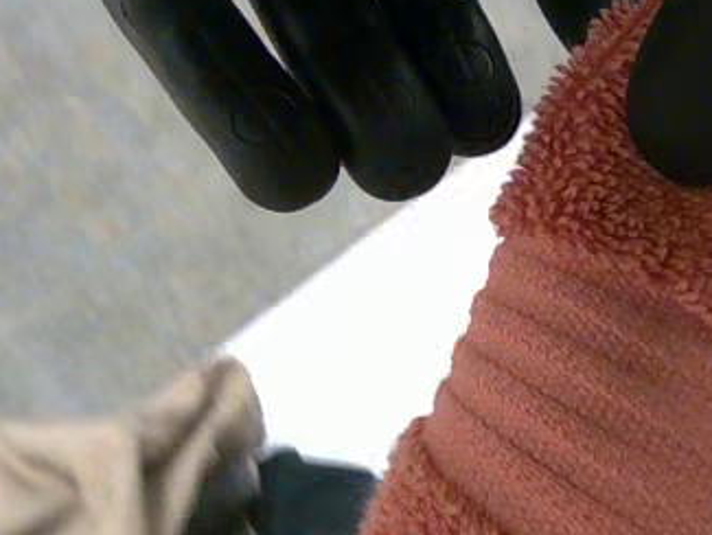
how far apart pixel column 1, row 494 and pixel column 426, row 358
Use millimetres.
273

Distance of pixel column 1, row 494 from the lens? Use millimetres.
354

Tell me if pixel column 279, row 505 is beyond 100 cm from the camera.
nope

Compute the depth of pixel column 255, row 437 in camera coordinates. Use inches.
17.0

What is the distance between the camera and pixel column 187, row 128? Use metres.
0.715

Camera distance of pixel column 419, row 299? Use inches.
24.8

